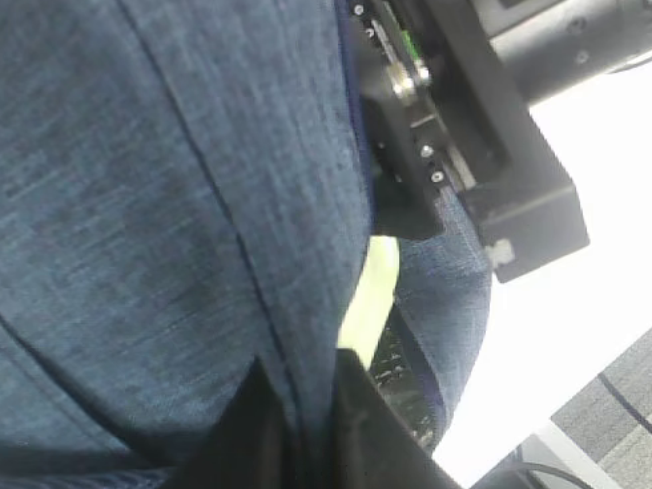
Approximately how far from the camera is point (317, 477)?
9.6 cm

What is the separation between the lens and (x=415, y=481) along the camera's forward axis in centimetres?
7.8

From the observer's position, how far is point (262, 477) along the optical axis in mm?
78

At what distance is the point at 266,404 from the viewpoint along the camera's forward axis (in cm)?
9.6
